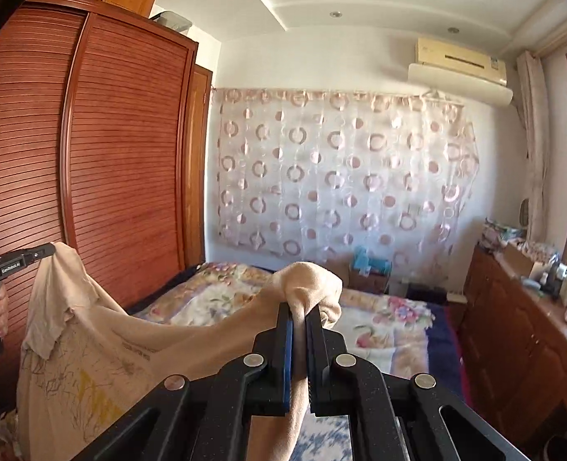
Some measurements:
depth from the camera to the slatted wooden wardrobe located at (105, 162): Approximately 88.1 cm.
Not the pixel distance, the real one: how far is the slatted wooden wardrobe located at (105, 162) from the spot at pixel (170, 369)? Approximately 107.9 cm.
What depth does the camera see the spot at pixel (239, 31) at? Approximately 195.0 cm.
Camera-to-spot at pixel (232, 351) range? Approximately 12.6 cm.
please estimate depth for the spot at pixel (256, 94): Approximately 206.1 cm.
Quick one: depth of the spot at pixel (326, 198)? Approximately 205.2 cm.
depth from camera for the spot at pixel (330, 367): Approximately 7.5 cm.
